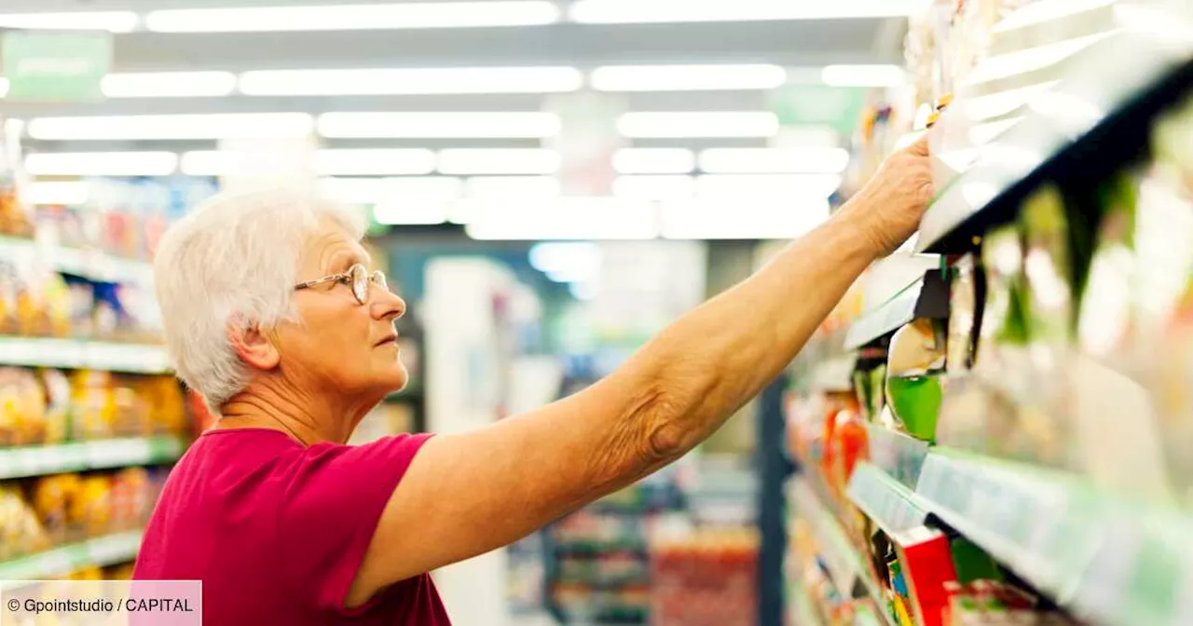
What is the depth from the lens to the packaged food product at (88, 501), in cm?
394.1
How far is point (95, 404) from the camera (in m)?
3.984
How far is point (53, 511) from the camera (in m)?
3.736
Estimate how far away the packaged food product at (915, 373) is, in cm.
160.3
